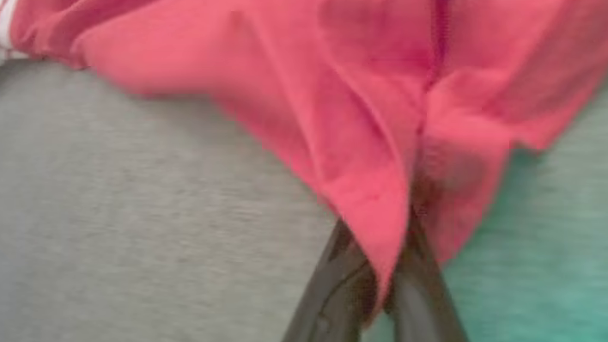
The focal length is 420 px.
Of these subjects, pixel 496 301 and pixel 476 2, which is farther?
pixel 476 2

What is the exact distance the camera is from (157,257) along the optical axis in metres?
0.141

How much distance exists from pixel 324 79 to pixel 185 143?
0.063 m

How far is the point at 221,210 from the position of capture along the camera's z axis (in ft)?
0.436

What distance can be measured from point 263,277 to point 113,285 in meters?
0.059

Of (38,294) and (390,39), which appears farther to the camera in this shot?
(38,294)

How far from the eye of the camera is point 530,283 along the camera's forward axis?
81 millimetres

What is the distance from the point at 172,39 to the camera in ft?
0.542

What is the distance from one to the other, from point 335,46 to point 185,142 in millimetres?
70

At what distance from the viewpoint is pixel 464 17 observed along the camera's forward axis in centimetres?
10.8

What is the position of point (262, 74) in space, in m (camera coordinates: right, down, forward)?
(-0.012, -0.029, 0.128)

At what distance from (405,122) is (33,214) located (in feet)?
0.536

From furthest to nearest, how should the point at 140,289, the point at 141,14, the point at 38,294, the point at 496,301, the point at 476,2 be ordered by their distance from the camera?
1. the point at 141,14
2. the point at 38,294
3. the point at 140,289
4. the point at 476,2
5. the point at 496,301

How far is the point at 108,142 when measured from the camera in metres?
0.179

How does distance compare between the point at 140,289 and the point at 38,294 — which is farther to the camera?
the point at 38,294

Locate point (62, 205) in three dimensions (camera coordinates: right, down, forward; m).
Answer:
(-0.093, 0.013, 0.179)

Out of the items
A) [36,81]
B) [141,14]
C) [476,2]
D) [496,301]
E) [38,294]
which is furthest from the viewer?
[36,81]

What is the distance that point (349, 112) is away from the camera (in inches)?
4.20

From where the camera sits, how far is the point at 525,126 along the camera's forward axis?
9.3 cm

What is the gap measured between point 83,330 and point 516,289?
5.26 inches

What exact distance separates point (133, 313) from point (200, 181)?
0.044 metres

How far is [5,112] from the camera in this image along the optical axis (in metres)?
0.244

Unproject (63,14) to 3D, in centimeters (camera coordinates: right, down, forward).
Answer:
(-11.2, -7.4, 21.4)
